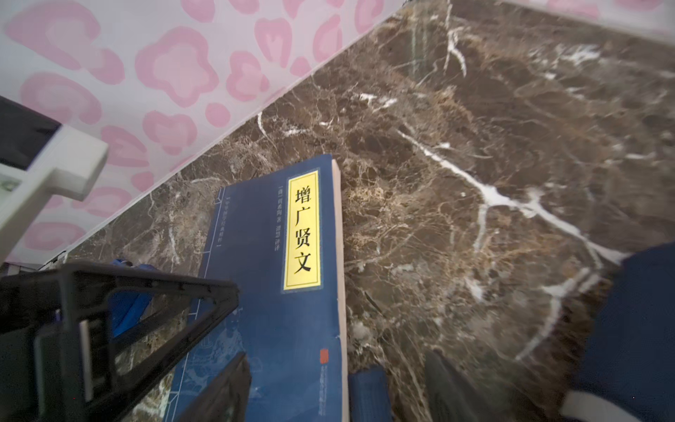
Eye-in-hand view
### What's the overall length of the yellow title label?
9.0 cm.

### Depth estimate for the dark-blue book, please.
19.2 cm.

